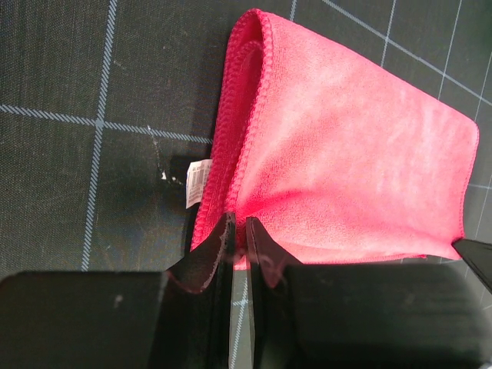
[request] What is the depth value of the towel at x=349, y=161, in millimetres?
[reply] approx. 222 millimetres
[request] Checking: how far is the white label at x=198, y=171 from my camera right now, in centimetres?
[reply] approx. 16.6 centimetres
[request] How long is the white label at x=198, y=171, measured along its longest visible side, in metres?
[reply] approx. 0.026 metres
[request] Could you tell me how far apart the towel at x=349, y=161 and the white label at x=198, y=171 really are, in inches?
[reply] approx. 4.6 inches
